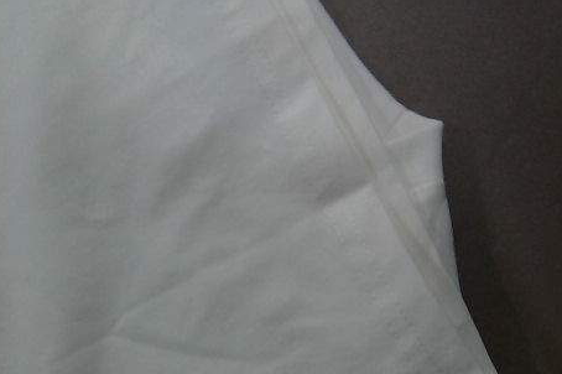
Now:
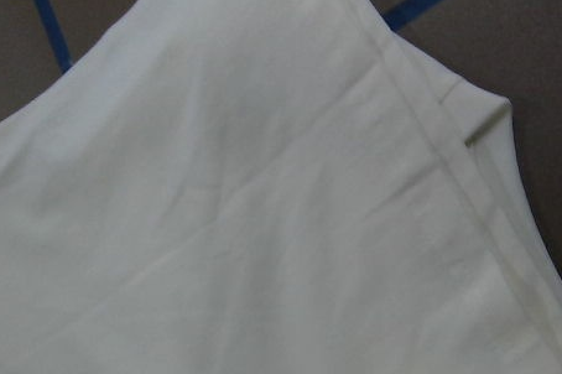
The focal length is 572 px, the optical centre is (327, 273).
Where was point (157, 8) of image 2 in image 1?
out of view
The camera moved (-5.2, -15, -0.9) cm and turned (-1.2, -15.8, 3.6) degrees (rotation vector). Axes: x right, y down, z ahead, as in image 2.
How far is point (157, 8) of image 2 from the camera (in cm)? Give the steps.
Same point in image 1: out of view, so can't triangulate
Depth by eye ~ 30.2 cm
